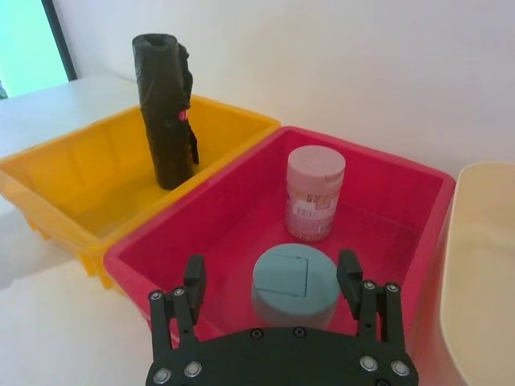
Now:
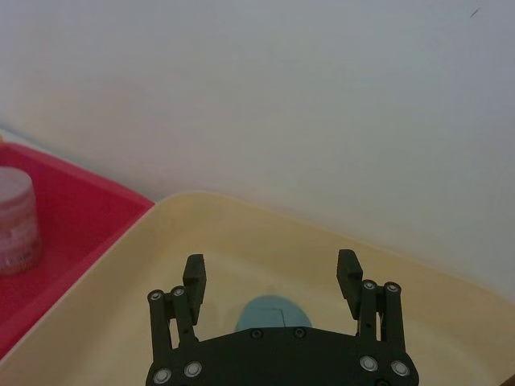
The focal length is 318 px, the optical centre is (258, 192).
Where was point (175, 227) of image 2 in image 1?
[458, 208]
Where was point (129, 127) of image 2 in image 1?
[378, 113]
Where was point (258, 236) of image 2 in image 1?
out of view
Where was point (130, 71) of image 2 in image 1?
[393, 55]
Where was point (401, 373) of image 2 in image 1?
on the gripper
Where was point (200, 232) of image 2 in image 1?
[481, 213]
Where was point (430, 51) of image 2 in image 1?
out of view
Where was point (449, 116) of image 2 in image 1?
out of view
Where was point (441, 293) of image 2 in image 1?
out of view
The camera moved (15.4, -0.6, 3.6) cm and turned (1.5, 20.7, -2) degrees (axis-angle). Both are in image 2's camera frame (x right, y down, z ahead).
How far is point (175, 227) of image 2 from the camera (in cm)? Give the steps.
In image 1: (458, 208)
Lens distortion: small
Corrected for the turn = (458, 208) rotated by (-1.5, -20.7, 2) degrees = (322, 218)
Disparity in x = 322 - 175 = 147 px
Pixels from centre = 322 - 258 = 64 px
Depth = (focal length × move right - pixels from centre × move ahead) / disparity = (318 × 15.4 - 64 × 3.6) / 147 = (4897.2 - 230.4) / 147 = 4666.8 / 147 = 31.7 cm
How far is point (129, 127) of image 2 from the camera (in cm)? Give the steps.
In image 1: (378, 113)
Lens distortion: small
Corrected for the turn = (378, 113) rotated by (-1.5, -20.7, 2) degrees = (260, 129)
Disparity in x = 260 - 129 = 131 px
Pixels from centre = 260 - 258 = 2 px
Depth = (focal length × move right - pixels from centre × move ahead) / disparity = (318 × 15.4 - 2 × 3.6) / 131 = (4897.2 - 7.2) / 131 = 4890 / 131 = 37.3 cm
